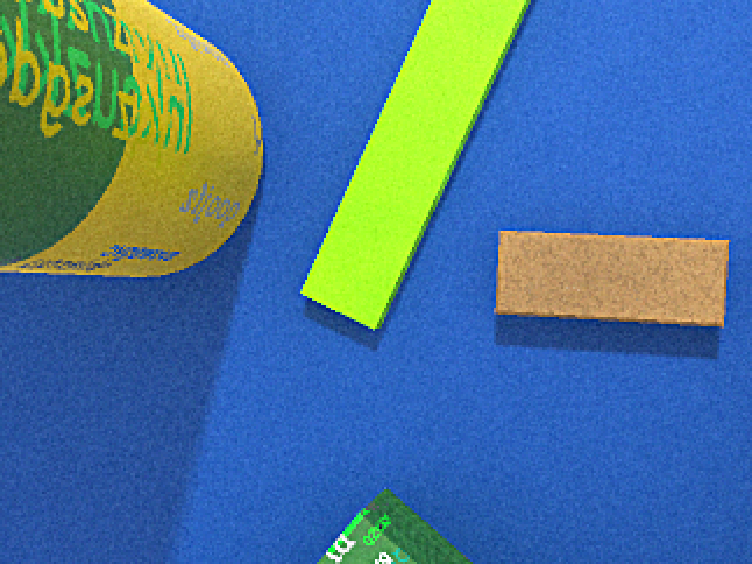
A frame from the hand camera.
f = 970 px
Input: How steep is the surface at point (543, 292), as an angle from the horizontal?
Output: 0 degrees
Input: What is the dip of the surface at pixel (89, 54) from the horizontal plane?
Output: 90 degrees
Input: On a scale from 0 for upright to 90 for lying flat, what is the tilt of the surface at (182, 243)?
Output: 0 degrees
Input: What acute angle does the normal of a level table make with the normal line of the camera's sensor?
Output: 13 degrees
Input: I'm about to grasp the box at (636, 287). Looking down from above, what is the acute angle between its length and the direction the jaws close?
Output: 4 degrees
